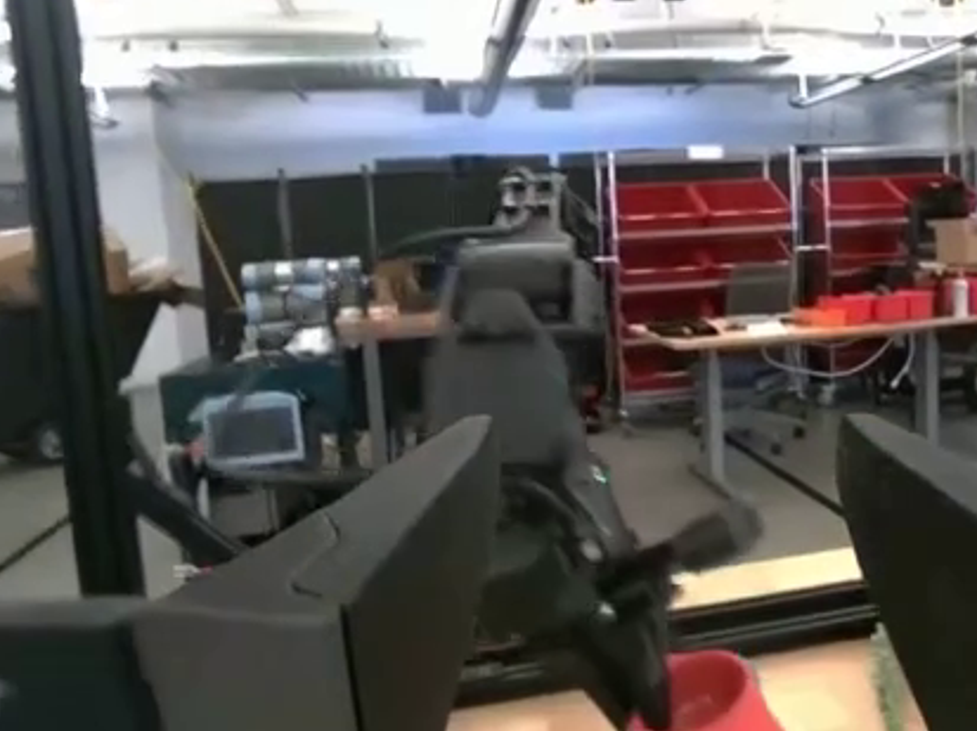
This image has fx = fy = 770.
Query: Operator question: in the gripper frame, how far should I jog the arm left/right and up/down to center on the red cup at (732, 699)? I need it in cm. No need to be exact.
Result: 6 cm to the right, 25 cm down
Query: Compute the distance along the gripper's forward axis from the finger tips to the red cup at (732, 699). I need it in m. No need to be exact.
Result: 0.19 m
